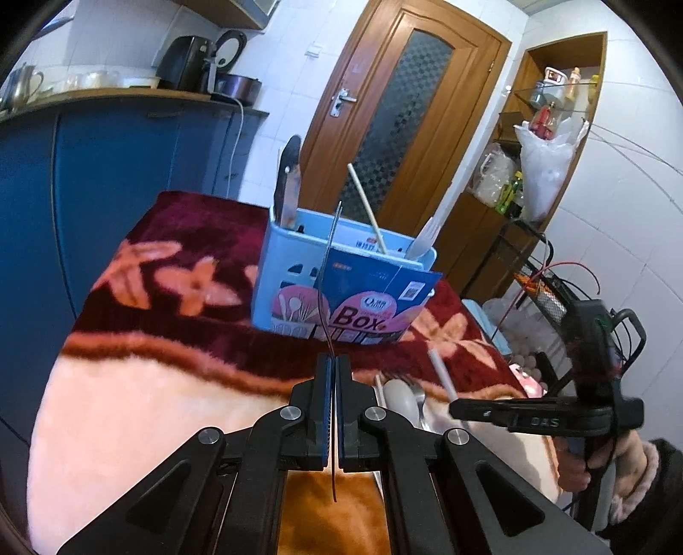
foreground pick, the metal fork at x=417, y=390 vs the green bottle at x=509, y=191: The metal fork.
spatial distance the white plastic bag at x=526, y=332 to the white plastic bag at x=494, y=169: 922 mm.
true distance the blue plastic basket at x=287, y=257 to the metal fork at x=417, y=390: 172 mm.
